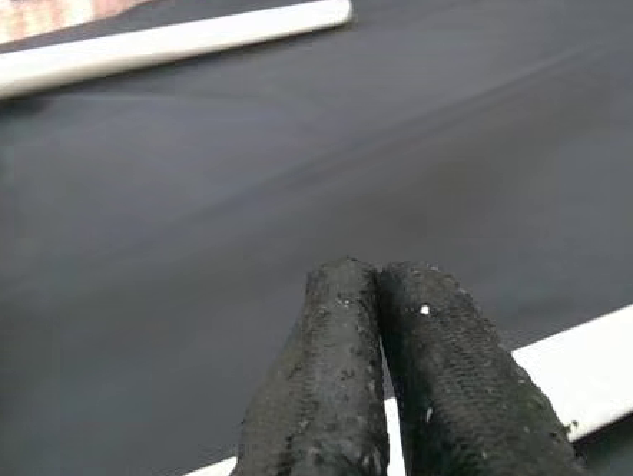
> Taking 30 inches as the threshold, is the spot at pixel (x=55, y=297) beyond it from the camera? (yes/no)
No.
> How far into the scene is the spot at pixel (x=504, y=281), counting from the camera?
26.8 centimetres.
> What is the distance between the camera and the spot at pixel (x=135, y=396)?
24.7 centimetres.
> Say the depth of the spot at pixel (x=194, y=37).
58.6 centimetres.
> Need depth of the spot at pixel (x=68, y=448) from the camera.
23.2 centimetres.
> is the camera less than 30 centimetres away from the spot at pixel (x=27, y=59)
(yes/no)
No.
